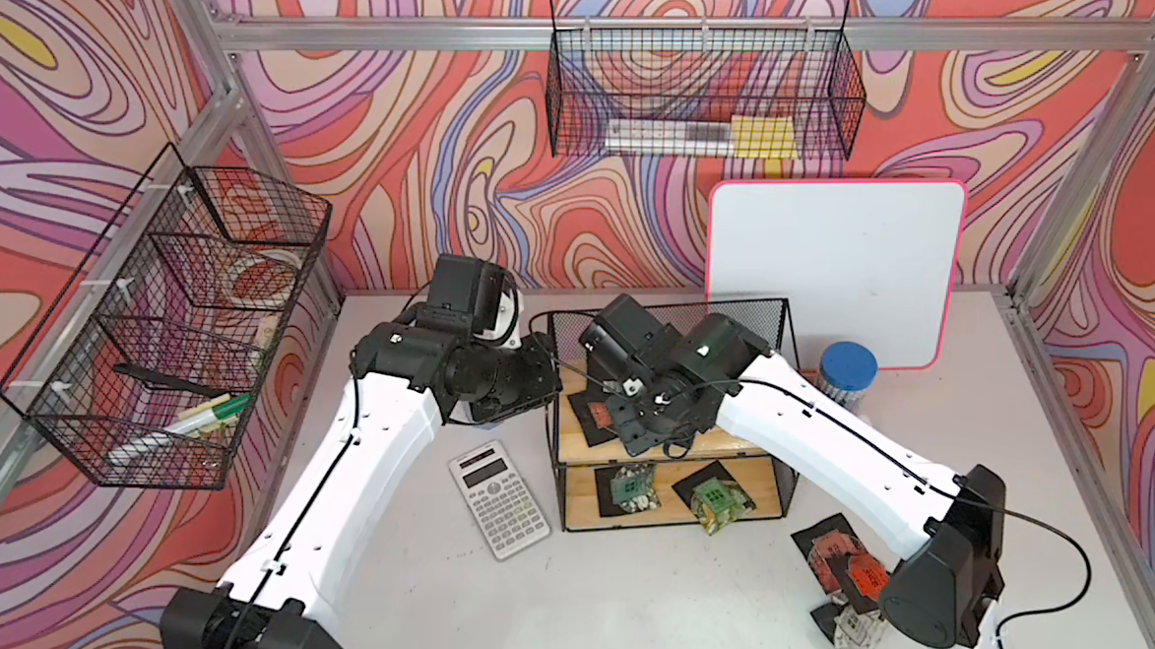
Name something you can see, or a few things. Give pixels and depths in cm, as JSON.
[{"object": "white board pink frame", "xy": [877, 266], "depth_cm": 99.8}, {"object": "white scientific calculator", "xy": [495, 494], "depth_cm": 97.1}, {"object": "white strip box in basket", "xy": [625, 140], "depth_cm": 83.6}]
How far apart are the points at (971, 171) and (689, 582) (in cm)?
74.2
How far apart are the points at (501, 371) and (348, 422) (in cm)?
18.2
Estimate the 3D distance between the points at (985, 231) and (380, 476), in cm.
104.7
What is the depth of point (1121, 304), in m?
1.011
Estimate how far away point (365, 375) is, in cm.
53.4
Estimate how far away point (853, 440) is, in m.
0.536
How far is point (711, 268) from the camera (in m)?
0.982
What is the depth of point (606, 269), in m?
1.233
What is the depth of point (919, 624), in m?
0.544
